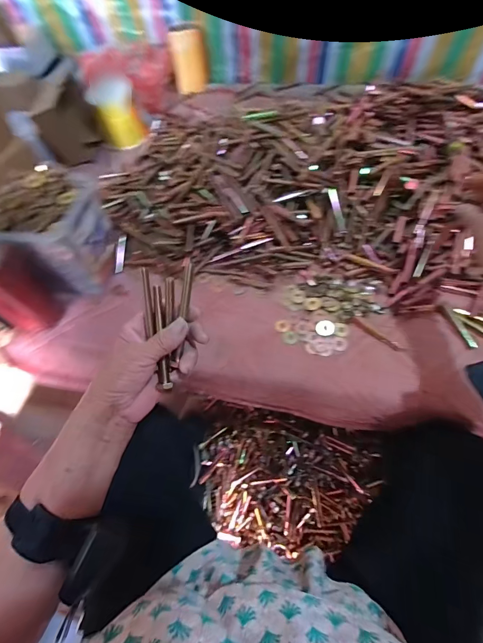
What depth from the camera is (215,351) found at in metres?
0.508

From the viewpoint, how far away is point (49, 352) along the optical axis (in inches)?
20.97

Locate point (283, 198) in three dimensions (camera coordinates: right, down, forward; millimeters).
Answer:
(79, -232, 566)

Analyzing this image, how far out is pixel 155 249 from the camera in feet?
1.932

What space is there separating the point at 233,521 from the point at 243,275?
1.911 ft

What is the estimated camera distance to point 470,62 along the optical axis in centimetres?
75.8

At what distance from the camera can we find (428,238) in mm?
527

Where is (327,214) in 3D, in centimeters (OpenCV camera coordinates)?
(16.1, -20.0, 56.5)

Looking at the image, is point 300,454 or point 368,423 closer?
point 368,423

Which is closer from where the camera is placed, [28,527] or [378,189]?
[28,527]

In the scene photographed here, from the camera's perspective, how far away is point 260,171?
542 millimetres

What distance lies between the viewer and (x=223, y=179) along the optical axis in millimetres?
540

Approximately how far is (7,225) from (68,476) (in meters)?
0.406

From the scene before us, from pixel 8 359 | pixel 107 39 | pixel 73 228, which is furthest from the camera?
pixel 107 39

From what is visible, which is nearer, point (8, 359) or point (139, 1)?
point (8, 359)

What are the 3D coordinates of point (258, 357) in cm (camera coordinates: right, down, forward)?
(2.8, 5.9, 49.2)

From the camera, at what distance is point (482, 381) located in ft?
1.051

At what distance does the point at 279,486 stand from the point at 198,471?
8.59 inches

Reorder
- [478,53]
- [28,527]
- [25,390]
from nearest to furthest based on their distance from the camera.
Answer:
[28,527], [478,53], [25,390]

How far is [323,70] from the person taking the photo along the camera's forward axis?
844mm

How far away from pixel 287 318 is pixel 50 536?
1.308 ft

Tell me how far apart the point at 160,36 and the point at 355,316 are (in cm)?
94.4

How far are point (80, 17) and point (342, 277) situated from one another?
0.994 metres
